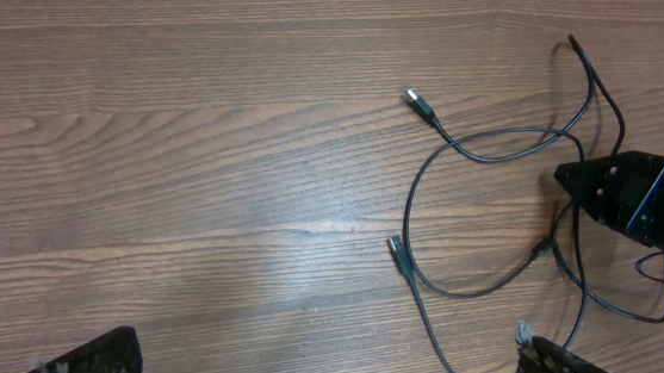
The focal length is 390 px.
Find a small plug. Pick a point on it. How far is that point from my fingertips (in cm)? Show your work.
Where the fingertips would meet: at (331, 352), depth: about 9.5 cm
Small plug: at (420, 106), depth: about 40.5 cm
Ahead = object depth - fingertip depth = 40.5 - 9.5 = 31.0 cm
Right of the fingertips: about 9.0 cm
Down from the fingertips: about -14.7 cm
Total distance = sqrt(ahead^2 + right^2 + down^2) = sqrt(31.0^2 + 9.0^2 + (-14.7)^2) = 35.5 cm
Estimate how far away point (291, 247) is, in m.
0.372
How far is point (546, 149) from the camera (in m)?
0.435
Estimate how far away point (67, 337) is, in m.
0.329
